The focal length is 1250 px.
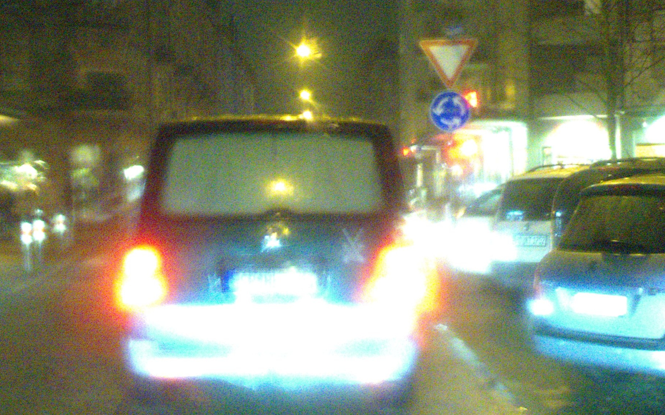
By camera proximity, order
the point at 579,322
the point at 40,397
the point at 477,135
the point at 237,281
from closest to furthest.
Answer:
the point at 237,281
the point at 579,322
the point at 40,397
the point at 477,135

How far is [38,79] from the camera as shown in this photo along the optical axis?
51993mm

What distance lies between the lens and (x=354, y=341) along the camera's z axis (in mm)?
7410

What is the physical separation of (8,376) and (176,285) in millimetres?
3128

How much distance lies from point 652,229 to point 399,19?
1071cm

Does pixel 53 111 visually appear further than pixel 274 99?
Yes

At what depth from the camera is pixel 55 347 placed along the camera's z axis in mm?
11625

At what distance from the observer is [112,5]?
52.4 m

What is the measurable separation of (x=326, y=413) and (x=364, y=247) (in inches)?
39.7

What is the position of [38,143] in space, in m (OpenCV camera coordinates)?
(-12.19, -2.63, 51.89)

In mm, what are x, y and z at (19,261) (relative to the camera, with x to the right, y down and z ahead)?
(-5630, 960, 22557)

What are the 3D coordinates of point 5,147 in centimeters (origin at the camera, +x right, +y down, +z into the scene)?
(-1355, -247, 5189)

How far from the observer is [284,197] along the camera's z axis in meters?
7.51

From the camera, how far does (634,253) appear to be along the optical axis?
8041 mm

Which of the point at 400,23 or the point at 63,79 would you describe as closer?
the point at 400,23

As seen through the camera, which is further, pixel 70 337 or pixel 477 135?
pixel 477 135

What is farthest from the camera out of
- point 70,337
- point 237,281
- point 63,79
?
point 63,79

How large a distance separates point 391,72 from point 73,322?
684 centimetres

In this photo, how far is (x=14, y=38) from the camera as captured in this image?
170ft

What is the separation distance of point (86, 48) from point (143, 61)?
7157 millimetres

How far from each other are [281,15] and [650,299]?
9.57 feet

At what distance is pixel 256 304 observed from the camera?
24.5 feet

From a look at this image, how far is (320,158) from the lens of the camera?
24.8ft
